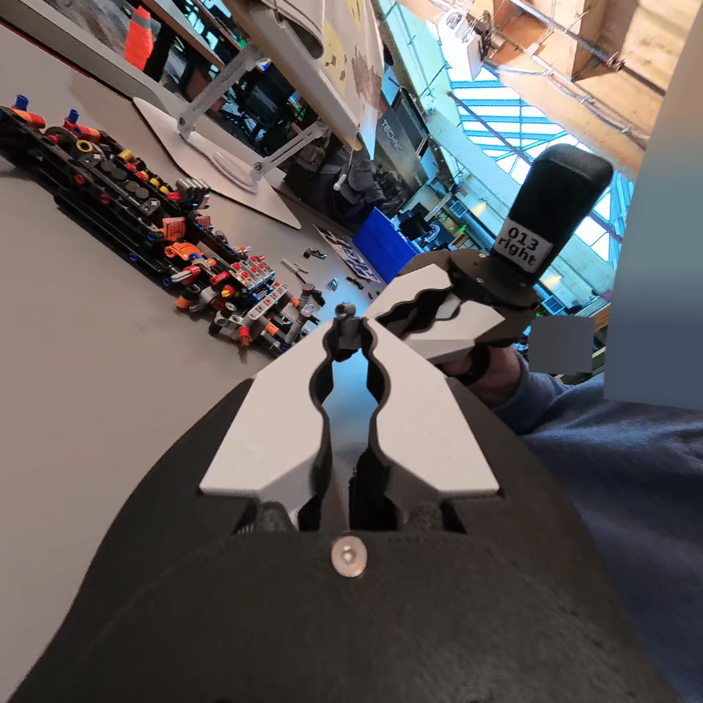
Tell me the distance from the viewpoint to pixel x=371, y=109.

around 52.5 cm

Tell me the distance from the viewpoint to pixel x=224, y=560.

around 4.9 cm

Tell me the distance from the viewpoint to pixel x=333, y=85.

around 39.5 cm

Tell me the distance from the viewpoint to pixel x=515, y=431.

around 31.3 cm

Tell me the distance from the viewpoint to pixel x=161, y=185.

around 22.7 cm

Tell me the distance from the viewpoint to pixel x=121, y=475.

around 12.1 cm

